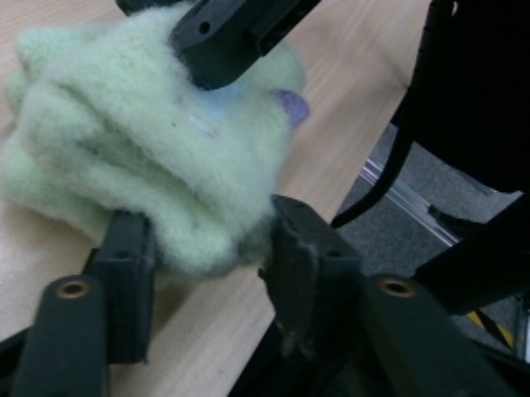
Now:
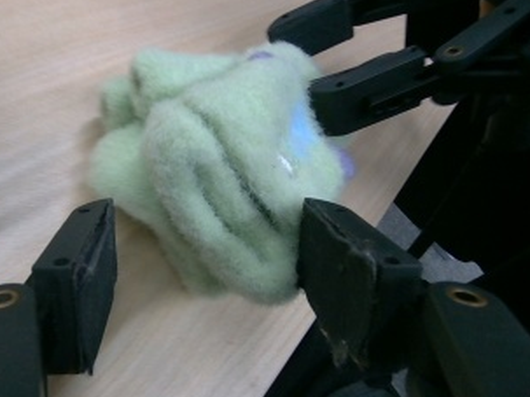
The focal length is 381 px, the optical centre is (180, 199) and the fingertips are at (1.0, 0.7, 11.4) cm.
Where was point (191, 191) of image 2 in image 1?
[90, 167]
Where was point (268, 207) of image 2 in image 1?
[173, 173]
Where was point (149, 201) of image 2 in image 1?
[54, 196]
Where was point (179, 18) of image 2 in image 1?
out of view
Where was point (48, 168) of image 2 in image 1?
out of view
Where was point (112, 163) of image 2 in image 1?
[13, 162]
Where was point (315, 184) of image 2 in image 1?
[244, 138]
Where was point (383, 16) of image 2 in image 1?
out of view
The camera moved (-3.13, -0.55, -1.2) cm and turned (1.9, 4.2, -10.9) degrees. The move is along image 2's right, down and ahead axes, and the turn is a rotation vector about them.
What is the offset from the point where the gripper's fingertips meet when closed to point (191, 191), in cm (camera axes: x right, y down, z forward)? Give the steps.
Match in image 1: (90, 167)
Lens distortion: small
Without the rotation = (90, 167) rotated by (-1.9, -4.2, 10.9) degrees = (67, 160)
Shift in x = 67 - 191 = -124 px
Pixels from centre = 67 - 180 = -113 px
Depth = (focal length * move right - pixels from centre * move ahead) / shift = (381 * (-3.13) - (-113) * (-1.2)) / (-124) = (-1192.53 - 135.6) / (-124) = -1328.13 / (-124) = 10.7 cm
Right of the camera = (x - centre x) * depth / focal length = (191 - 180) * 10.7 / 381 = 0.3 cm
Down from the camera = (y - centre y) * depth / focal length = (191 - 199) * 10.7 / 381 = -0.2 cm
Offset = (right, down, depth) - fingertips = (0.3, -0.2, 10.7) - (1.0, 0.7, 11.4) = (-0.7, -0.9, -0.7) cm
Is that point where the fingertips would close? maybe
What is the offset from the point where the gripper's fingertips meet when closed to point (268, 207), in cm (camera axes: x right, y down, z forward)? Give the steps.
Match in image 1: (173, 173)
Lens distortion: small
Without the rotation = (173, 173) rotated by (-1.9, -4.2, 10.9) degrees = (149, 182)
Shift in x = 149 - 268 = -119 px
Pixels from centre = 149 - 180 = -31 px
Depth = (focal length * move right - pixels from centre * move ahead) / shift = (381 * (-3.13) - (-31) * (-1.2)) / (-119) = (-1192.53 - 37.2) / (-119) = -1229.73 / (-119) = 10.3 cm
Right of the camera = (x - centre x) * depth / focal length = (268 - 180) * 10.3 / 381 = 2.4 cm
Down from the camera = (y - centre y) * depth / focal length = (207 - 199) * 10.3 / 381 = 0.2 cm
Offset = (right, down, depth) - fingertips = (2.4, 0.2, 10.3) - (1.0, 0.7, 11.4) = (1.4, -0.5, -1.1) cm
Is that point where the fingertips would close? yes
